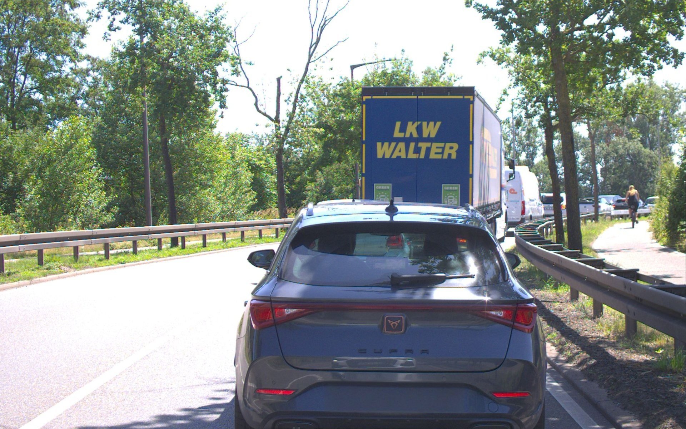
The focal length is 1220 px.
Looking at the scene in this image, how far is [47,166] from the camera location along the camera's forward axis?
4440 cm

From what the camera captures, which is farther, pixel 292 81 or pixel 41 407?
pixel 292 81

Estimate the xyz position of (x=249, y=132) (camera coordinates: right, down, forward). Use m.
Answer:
(-4.24, -3.57, 56.60)

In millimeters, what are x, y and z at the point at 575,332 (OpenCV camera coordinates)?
(2353, 1217, 12288)

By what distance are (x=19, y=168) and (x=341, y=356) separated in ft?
149

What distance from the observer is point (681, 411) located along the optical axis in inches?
306

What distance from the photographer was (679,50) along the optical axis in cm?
2149

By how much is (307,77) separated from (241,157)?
10.9m

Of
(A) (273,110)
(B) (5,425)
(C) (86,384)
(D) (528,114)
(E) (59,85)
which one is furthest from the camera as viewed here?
(E) (59,85)

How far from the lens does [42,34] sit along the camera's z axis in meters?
57.9

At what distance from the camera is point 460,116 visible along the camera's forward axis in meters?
27.5

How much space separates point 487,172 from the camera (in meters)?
28.0

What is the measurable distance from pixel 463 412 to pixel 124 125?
44.0 m

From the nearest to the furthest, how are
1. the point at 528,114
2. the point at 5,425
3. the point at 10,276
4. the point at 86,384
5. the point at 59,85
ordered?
1. the point at 5,425
2. the point at 86,384
3. the point at 10,276
4. the point at 528,114
5. the point at 59,85

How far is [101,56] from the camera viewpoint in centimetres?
6034

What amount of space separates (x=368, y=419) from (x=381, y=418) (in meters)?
0.09

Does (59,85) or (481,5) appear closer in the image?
(481,5)

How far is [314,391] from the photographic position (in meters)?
5.86

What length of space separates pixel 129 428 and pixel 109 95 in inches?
2116

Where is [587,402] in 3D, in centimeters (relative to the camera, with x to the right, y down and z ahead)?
(180, 139, 891)

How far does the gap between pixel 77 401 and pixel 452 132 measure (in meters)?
19.4

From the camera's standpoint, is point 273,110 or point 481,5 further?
point 273,110

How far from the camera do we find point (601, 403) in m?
8.66
